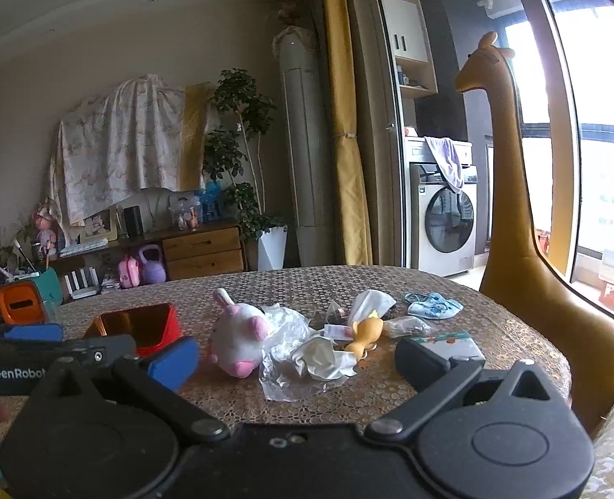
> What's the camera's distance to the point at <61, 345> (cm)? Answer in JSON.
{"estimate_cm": 11.3}
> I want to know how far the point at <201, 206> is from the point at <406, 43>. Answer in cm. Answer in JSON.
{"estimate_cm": 211.1}
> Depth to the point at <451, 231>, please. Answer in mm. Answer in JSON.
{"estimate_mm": 2026}
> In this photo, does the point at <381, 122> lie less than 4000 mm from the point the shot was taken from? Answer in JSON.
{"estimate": true}
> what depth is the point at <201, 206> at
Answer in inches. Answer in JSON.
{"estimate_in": 80.6}
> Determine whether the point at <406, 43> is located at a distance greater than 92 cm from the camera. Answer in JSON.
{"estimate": true}
